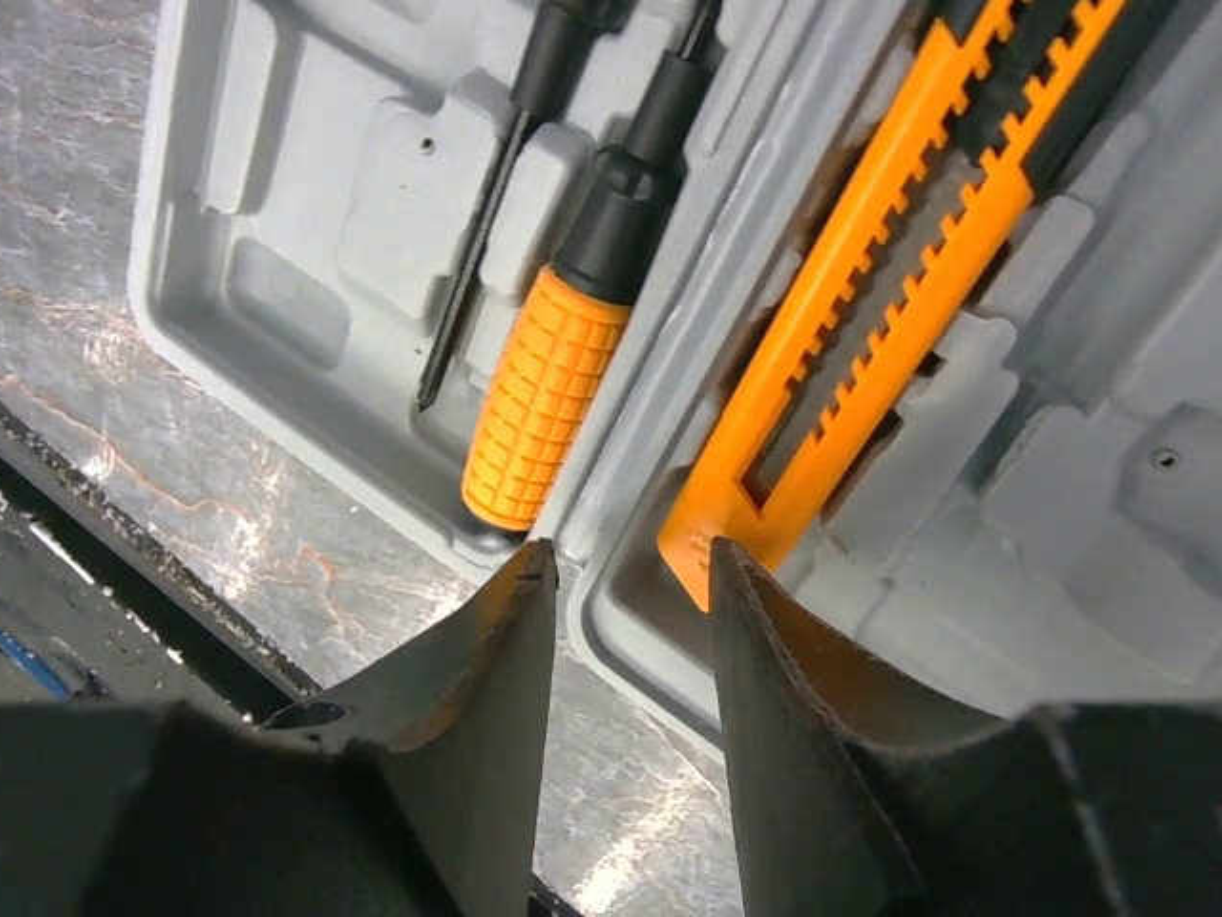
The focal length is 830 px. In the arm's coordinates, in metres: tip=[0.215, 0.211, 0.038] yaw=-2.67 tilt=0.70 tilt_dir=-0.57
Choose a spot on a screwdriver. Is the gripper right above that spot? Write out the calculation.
Screwdriver: at (590, 281)
Where the gripper would land: (653, 537)
Gap right in the picture ~ -0.011 m
Gap up in the picture ~ 0.047 m
Picture right, in the arm's axes = (cos(yaw), sin(yaw)) = (cos(-2.67), sin(-2.67)) = (-0.891, -0.454)
Picture up, in the arm's axes = (-sin(yaw), cos(yaw)) = (0.454, -0.891)
Move = gap right * picture right + gap up * picture up = -0.011 * (-0.891, -0.454) + 0.047 * (0.454, -0.891) = (0.031, -0.037) m
Target = tip + move = (0.215, 0.211) + (0.031, -0.037) = (0.246, 0.174) m
Distance to move = sqrt(0.031**2 + (-0.037)**2) = 0.048 m
Lined up (within 0.02 m)? 0.048 >= 0.02, so no
